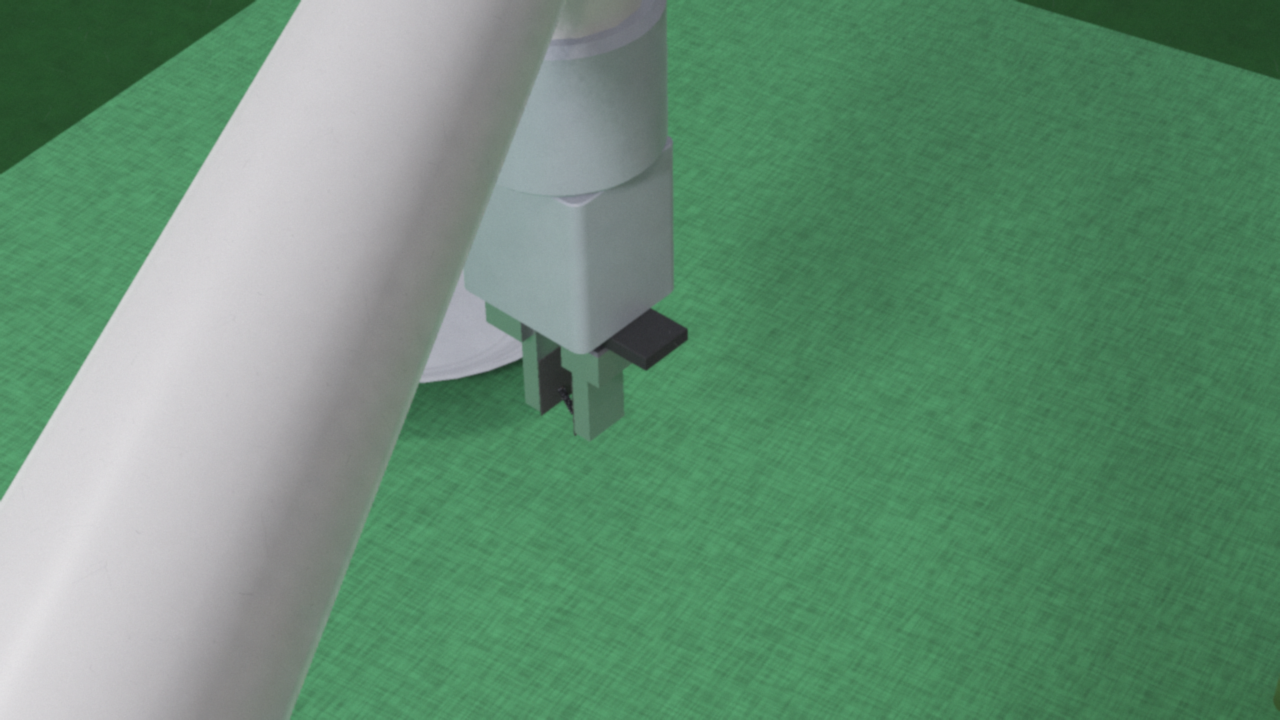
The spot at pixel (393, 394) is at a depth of 43 cm.
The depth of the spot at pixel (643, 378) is 111 cm.
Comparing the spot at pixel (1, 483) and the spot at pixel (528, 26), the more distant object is the spot at pixel (1, 483).
